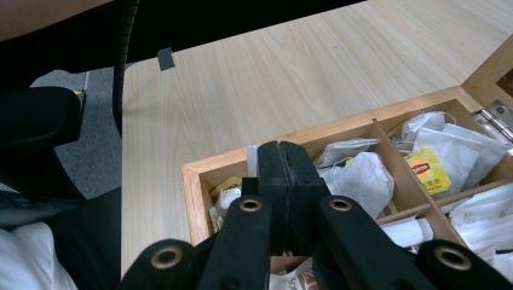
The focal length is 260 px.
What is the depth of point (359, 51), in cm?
35.6
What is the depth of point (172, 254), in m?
0.058
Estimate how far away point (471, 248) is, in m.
0.153
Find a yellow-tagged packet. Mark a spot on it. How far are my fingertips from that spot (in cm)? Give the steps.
Where the fingertips would meet: pixel (276, 160), depth ~ 11.2 cm
Yellow-tagged packet: pixel (422, 160), depth ~ 18.6 cm
Ahead = object depth - fingertip depth = 18.6 - 11.2 = 7.4 cm
Right of the fingertips ~ 11.0 cm
Down from the fingertips ~ 0.5 cm
Total distance = sqrt(ahead**2 + right**2 + down**2) = sqrt(7.4**2 + 11.0**2 + 0.5**2) = 13.3 cm
